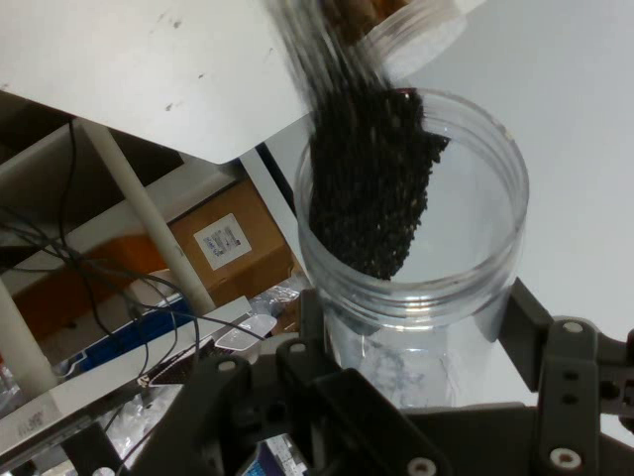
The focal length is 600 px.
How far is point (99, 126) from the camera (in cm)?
115.6
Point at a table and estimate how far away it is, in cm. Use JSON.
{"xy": [129, 80], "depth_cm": 44.7}
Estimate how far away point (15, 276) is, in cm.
127.8
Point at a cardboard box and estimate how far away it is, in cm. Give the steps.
Pixel: (228, 243)
Endpoints: (208, 201), (261, 292)
Apparent size = √((261 − 208)² + (292 − 201)²) = 105 px
Physical size ≈ 23.8 cm
Distance from the camera = focal length × physical size / apparent size = 600 × 23.8 / 105 = 136.0 cm
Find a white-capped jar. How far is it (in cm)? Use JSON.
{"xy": [411, 25], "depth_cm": 30.4}
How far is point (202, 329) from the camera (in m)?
0.967
